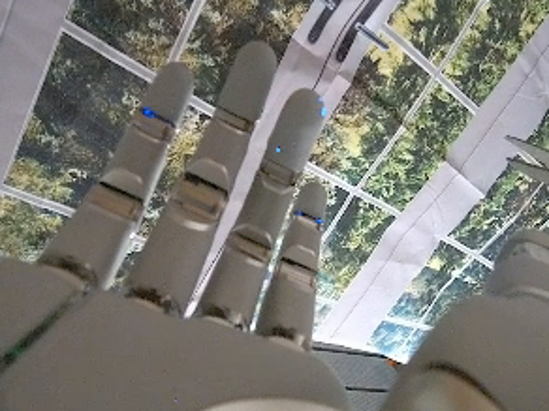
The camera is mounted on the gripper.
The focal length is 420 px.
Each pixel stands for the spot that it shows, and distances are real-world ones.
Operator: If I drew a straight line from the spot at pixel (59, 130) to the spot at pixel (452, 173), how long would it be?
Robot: around 60.6 cm
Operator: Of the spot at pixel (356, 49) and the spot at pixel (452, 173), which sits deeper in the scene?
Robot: the spot at pixel (452, 173)
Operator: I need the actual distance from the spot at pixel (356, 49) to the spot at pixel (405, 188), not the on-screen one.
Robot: around 24.4 cm
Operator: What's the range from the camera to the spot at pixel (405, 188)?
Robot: around 70.1 cm
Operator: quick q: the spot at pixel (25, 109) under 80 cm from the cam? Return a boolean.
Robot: true
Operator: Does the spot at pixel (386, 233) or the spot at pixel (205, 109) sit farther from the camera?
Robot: the spot at pixel (386, 233)
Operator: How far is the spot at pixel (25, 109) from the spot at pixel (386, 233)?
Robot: around 56.8 cm
